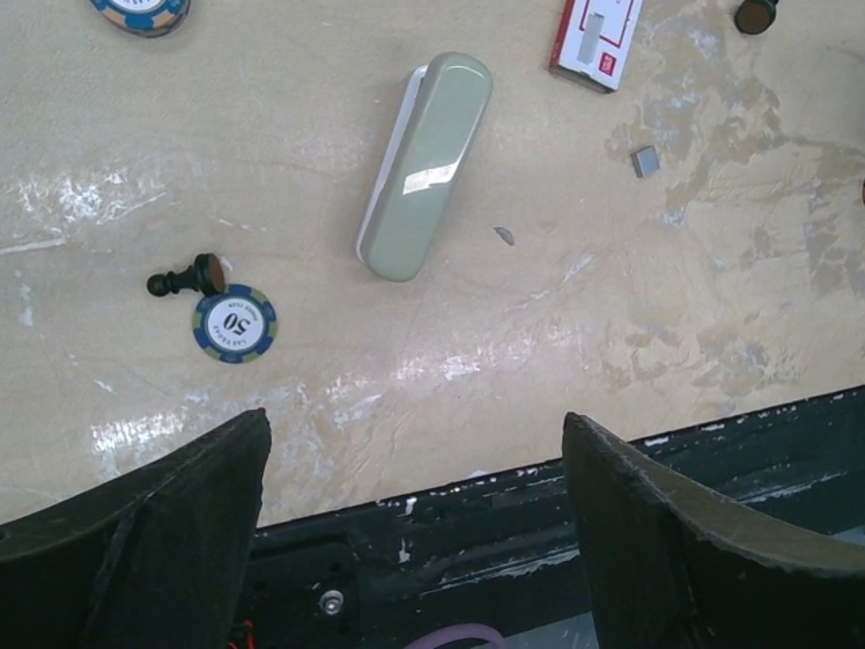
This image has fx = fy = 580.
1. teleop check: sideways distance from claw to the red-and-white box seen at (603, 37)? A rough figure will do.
4in to the right
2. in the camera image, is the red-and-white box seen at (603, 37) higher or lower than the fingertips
higher
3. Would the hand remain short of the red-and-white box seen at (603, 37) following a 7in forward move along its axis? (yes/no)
yes
